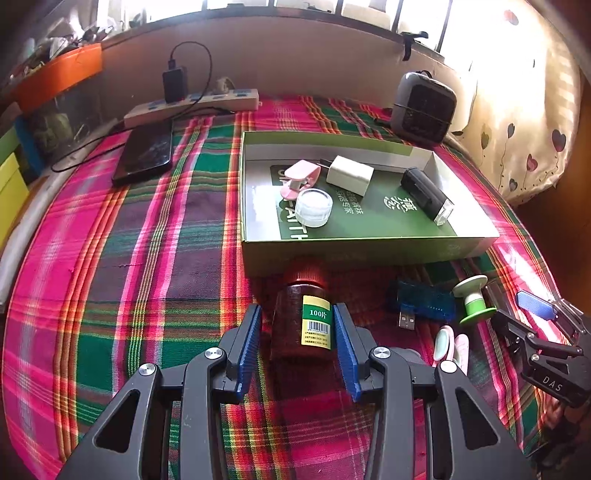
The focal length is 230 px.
- Judging by the image, how wide do you think the white charger is?
- 39 millimeters.
- Which has the larger distance to the camera, the green box or the white charger?
- The white charger.
- What's the distance to the brown pill bottle from the camera position?
- 102 millimeters.
